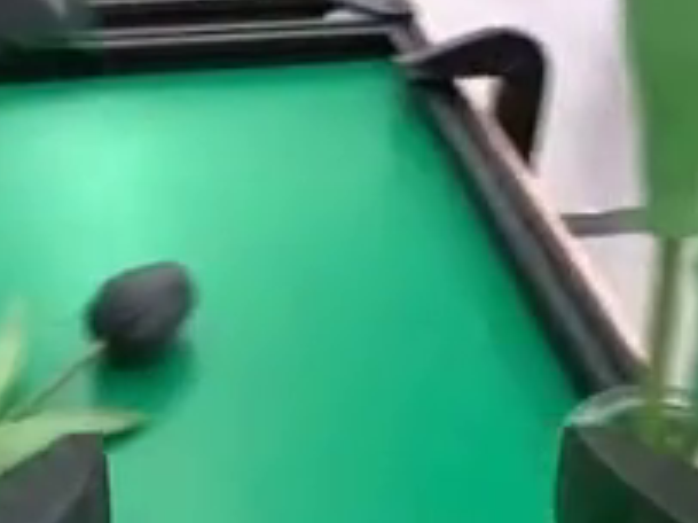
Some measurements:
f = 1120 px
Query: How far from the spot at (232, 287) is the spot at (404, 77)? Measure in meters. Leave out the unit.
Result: 0.190
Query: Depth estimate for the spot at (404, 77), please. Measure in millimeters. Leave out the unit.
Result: 603
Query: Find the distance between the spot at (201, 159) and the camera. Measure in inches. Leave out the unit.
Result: 21.5
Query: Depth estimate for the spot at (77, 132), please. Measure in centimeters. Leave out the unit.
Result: 55.9
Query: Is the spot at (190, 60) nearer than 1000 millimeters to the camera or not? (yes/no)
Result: yes
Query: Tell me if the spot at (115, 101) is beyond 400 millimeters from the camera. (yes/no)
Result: yes
